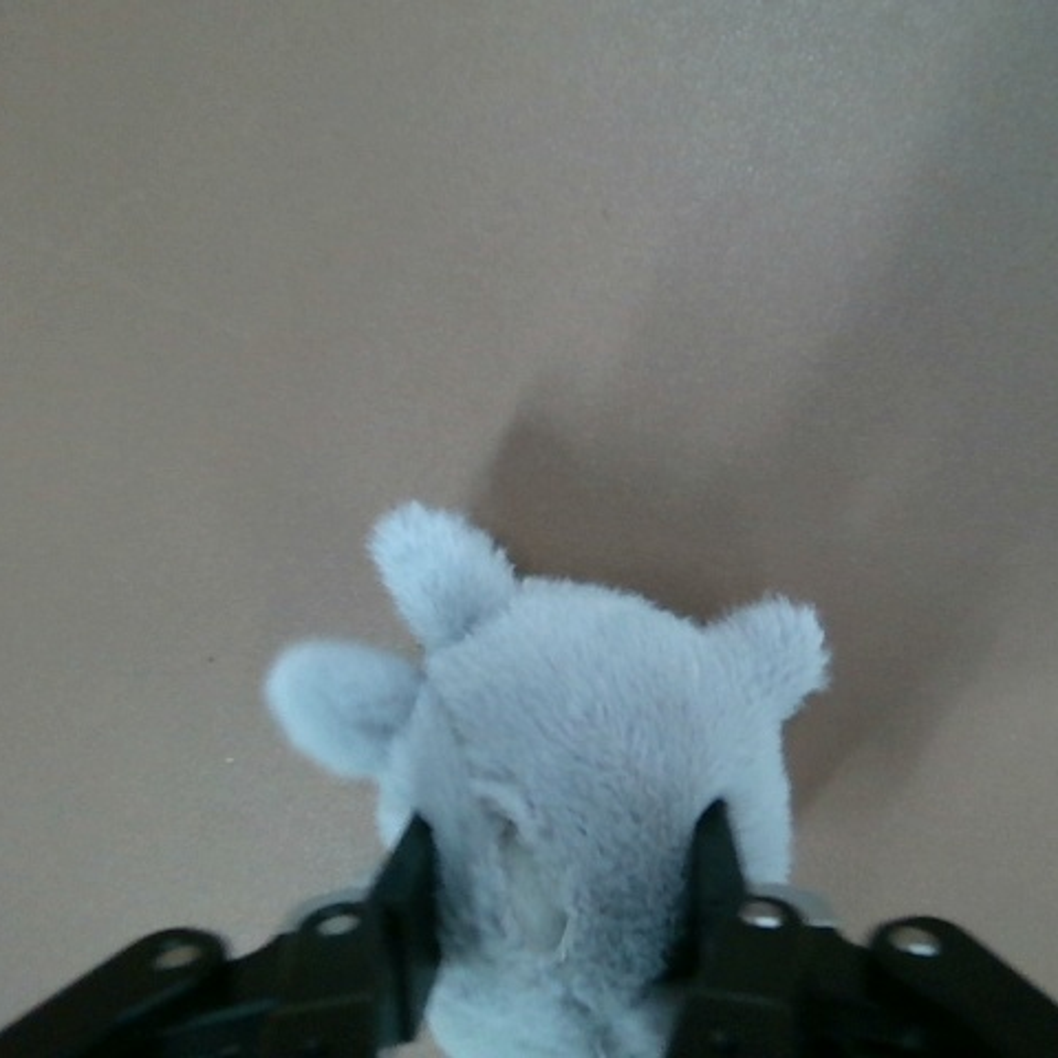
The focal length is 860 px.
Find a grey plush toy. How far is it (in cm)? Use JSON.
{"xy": [569, 721], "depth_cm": 14.3}
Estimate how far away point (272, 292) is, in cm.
18.9
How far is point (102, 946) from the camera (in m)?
0.224
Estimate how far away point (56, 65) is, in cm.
18.8
